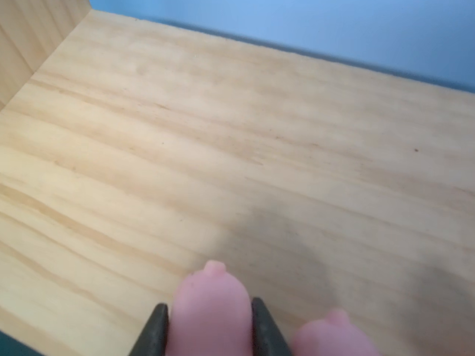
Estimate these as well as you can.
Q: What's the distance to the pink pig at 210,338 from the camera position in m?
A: 0.073 m
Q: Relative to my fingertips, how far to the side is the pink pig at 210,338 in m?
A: 0.003 m right
